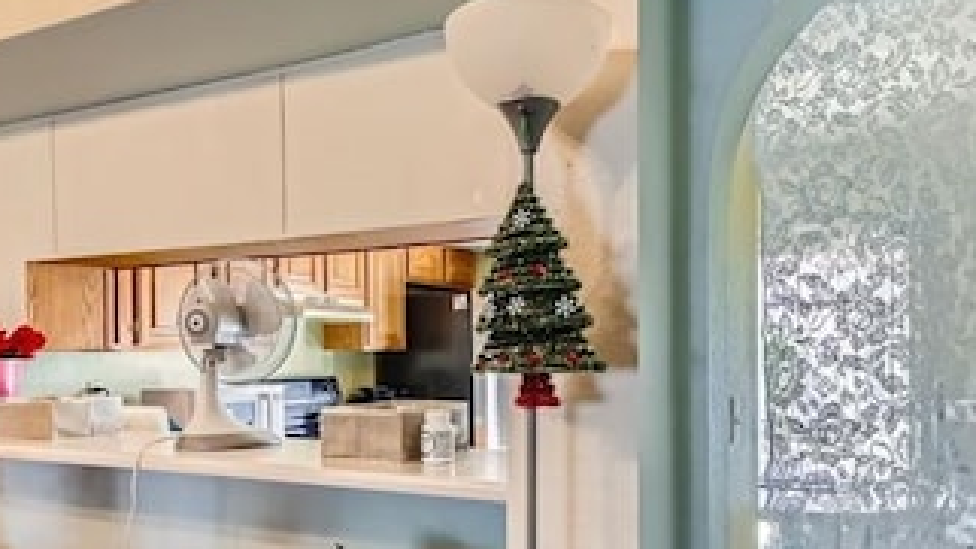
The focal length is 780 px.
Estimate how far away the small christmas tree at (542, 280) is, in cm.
107.3
